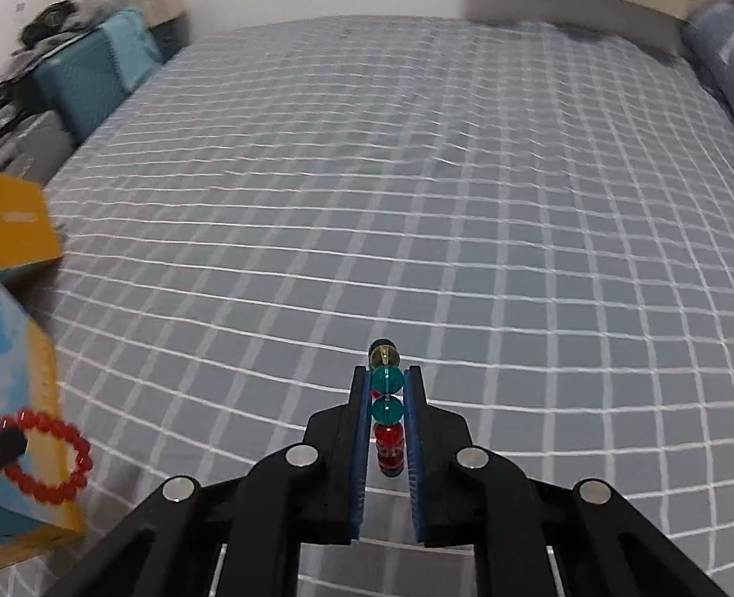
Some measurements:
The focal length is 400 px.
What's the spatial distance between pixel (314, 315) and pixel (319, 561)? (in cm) 20.9 centimeters
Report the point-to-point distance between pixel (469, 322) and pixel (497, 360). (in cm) 4.5 centimeters
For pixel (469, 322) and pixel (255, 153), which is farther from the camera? pixel (255, 153)
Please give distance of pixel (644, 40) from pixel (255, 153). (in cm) 98.6 centimeters
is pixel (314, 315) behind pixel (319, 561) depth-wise yes
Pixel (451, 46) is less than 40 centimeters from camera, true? no
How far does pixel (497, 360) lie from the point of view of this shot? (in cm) 30.8 centimeters
